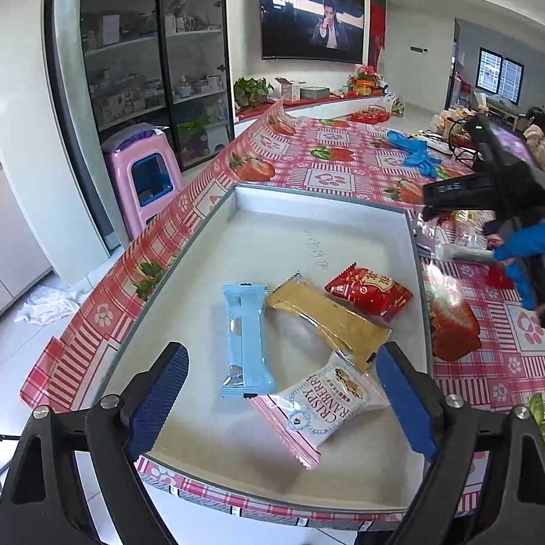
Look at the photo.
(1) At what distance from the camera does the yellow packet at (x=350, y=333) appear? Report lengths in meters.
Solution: 0.19
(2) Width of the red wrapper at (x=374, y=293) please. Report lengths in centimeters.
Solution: 3
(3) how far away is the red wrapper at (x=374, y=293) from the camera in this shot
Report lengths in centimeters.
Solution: 20
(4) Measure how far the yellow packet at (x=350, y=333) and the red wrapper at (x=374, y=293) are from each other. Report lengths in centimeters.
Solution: 4
